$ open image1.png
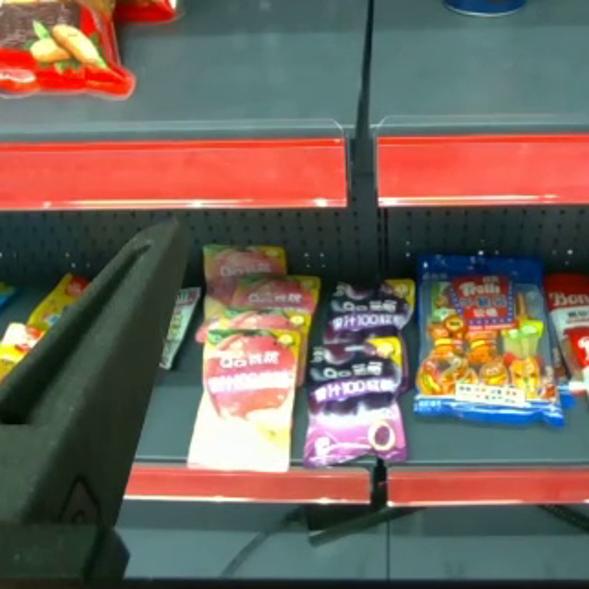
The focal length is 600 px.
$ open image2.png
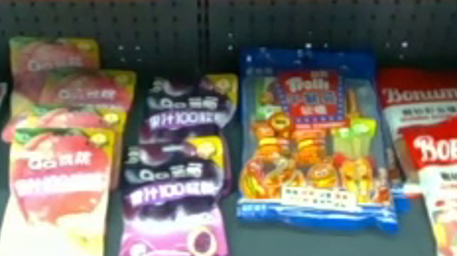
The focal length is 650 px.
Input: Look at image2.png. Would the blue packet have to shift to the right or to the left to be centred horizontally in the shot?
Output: left
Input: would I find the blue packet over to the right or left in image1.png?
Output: right
